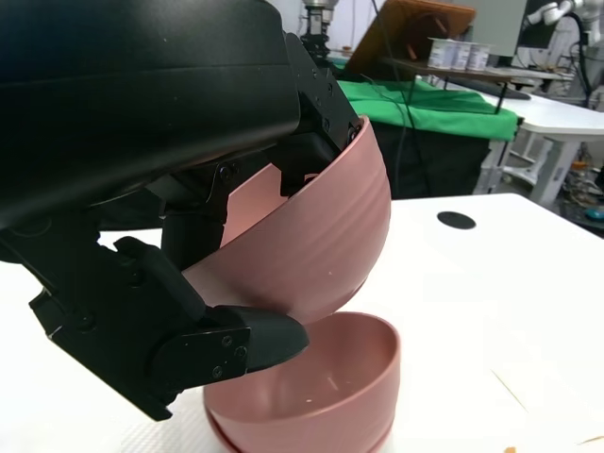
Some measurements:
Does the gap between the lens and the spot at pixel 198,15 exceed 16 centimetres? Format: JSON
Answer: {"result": false}
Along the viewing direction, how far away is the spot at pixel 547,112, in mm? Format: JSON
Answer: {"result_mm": 1196}
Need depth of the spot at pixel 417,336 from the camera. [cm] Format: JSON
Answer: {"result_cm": 34.9}
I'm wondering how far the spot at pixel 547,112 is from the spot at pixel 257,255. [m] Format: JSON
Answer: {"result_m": 1.392}
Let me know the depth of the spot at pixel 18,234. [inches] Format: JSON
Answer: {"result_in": 2.7}
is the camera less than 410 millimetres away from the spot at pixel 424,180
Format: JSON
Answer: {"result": false}
